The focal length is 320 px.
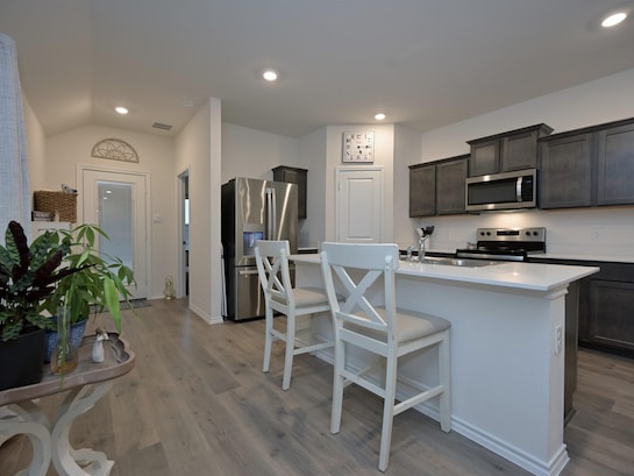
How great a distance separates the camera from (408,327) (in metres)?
1.57

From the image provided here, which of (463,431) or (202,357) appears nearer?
(463,431)

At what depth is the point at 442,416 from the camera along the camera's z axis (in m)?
1.72

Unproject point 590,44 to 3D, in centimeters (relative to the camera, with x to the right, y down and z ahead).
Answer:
(231, -163, 267)

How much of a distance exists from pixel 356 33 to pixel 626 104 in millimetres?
2800

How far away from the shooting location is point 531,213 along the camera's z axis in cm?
377

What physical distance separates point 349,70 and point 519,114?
2.28m

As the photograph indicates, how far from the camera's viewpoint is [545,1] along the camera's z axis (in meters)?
2.16

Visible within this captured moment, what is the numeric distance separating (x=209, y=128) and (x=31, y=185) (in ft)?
6.27

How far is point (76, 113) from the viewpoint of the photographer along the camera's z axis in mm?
3985

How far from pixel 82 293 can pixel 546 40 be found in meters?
3.57

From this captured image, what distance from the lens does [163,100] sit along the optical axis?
3.84m

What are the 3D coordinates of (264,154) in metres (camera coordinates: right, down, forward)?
(-0.84, -1.34, 5.07)

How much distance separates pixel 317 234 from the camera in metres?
4.82

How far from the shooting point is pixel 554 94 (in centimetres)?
356

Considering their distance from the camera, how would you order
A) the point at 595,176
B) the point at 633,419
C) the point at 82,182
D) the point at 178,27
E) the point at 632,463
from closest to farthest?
1. the point at 632,463
2. the point at 633,419
3. the point at 178,27
4. the point at 595,176
5. the point at 82,182

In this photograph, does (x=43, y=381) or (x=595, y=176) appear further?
(x=595, y=176)

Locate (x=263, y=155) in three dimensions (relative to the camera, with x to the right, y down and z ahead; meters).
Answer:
(-0.85, -1.31, 5.06)

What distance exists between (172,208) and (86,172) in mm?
1253

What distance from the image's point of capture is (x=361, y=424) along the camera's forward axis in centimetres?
179

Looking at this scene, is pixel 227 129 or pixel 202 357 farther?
pixel 227 129

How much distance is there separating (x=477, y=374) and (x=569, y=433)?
0.64 meters

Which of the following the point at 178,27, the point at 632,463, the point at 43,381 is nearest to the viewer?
the point at 43,381
